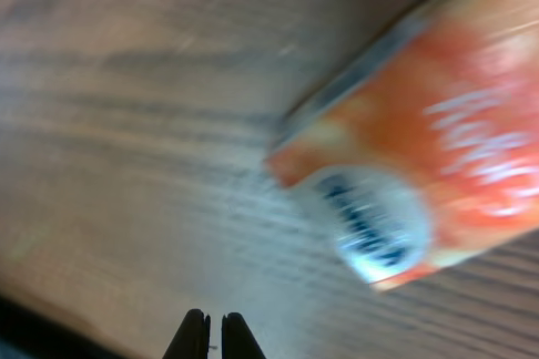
- the white label at 364,204 width across: 1 in
